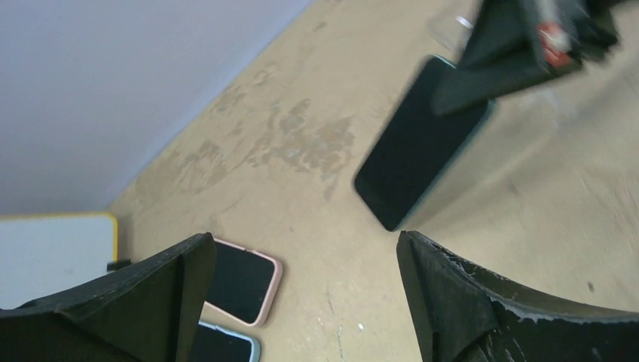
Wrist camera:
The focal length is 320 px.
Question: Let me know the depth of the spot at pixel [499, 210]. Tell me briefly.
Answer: Looks like 0.287 meters.

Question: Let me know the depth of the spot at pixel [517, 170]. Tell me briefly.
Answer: Looks like 0.294 meters.

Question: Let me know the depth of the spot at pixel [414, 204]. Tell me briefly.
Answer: Looks like 0.273 meters.

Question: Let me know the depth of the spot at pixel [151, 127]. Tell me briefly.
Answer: Looks like 0.598 meters.

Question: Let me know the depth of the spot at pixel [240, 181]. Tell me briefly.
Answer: Looks like 0.462 meters.

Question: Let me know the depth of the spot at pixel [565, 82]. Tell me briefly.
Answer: Looks like 0.307 meters.

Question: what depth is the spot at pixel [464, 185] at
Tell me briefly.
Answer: Looks like 0.311 meters.

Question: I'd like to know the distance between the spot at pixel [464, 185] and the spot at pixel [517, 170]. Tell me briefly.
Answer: Roughly 0.047 meters in a straight line.

